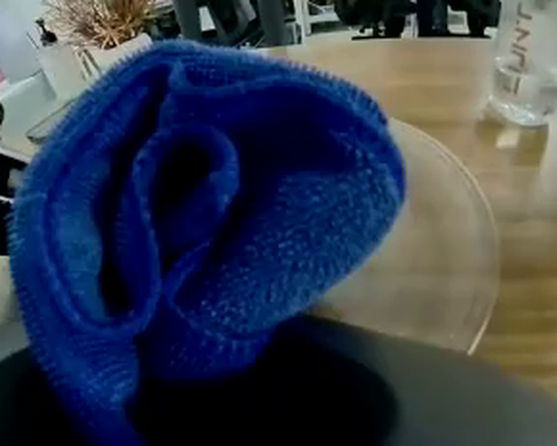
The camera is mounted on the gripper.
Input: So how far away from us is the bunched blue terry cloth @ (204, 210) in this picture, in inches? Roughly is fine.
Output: About 3 in.
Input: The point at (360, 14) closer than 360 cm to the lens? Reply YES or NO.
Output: YES.
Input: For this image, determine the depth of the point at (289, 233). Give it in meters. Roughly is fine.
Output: About 0.08 m.
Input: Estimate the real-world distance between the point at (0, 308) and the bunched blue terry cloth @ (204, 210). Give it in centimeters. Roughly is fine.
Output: About 21 cm.
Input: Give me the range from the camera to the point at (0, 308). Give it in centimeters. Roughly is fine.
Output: About 16 cm.
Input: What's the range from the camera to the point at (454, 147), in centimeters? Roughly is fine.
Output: About 23 cm.
